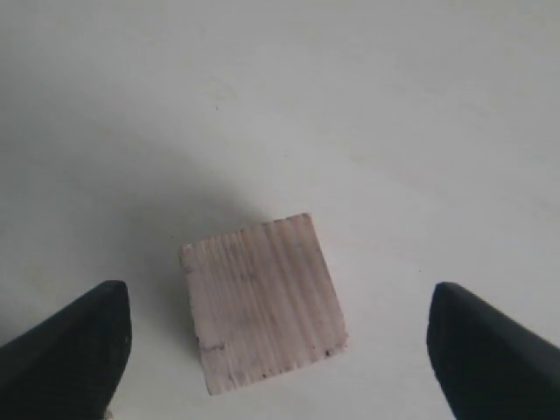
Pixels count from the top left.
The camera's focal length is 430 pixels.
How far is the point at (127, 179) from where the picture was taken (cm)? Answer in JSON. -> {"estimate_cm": 21.7}
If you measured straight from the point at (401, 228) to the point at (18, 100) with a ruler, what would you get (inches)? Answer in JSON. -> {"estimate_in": 8.2}
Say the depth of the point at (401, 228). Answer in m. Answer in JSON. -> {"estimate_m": 0.221}
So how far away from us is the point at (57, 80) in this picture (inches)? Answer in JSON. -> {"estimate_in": 9.1}
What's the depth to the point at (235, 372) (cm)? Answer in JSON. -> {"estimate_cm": 14.6}
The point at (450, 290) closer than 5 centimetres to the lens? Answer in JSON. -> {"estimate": false}
